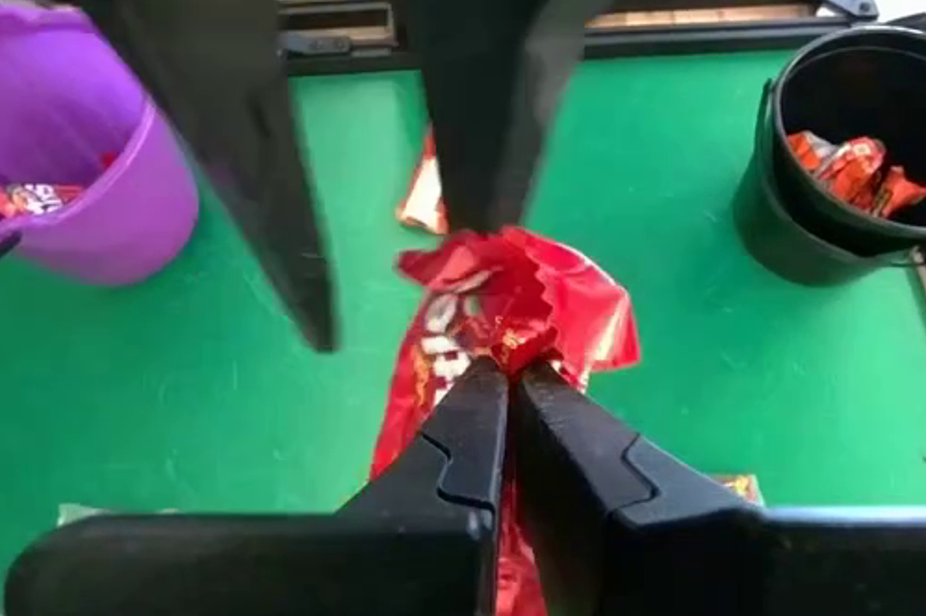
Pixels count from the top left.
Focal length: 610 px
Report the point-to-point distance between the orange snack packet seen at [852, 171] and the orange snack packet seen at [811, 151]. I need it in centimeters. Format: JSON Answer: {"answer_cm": 3.0}
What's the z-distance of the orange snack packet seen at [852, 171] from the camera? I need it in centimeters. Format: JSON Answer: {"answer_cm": 40.6}
